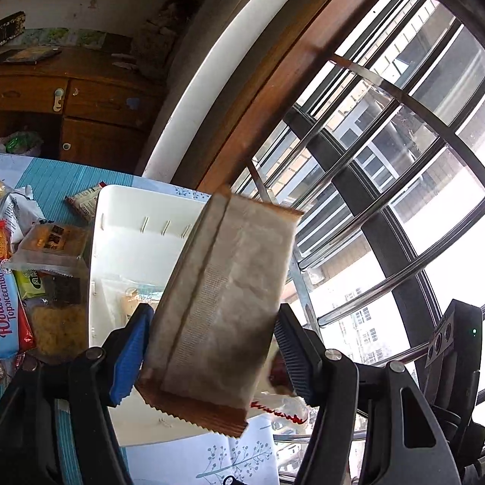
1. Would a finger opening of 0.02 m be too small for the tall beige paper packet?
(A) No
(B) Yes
(B)
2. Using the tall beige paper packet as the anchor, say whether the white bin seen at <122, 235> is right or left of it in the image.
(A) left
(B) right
(A)
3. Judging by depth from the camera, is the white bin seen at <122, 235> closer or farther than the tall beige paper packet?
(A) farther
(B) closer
(A)
